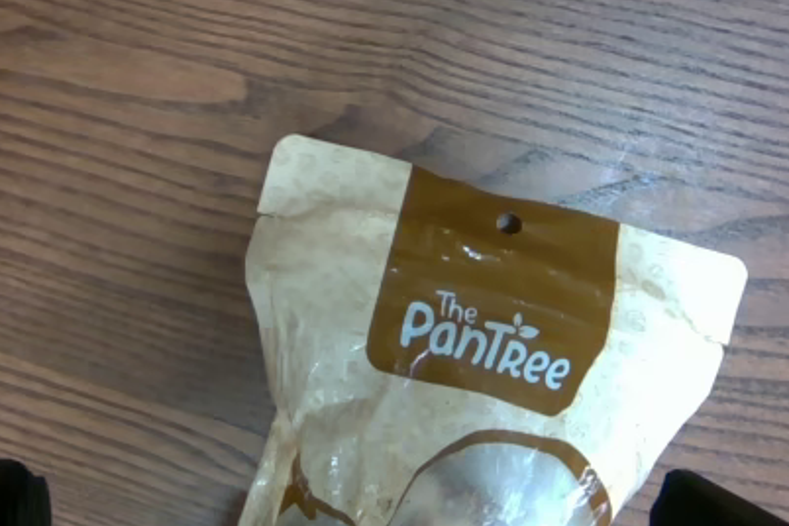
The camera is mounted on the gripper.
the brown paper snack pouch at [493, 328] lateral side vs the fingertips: right
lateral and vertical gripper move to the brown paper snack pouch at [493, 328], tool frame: right: 4.4 centimeters, down: 2.3 centimeters
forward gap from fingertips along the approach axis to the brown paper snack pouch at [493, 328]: 8.8 centimeters
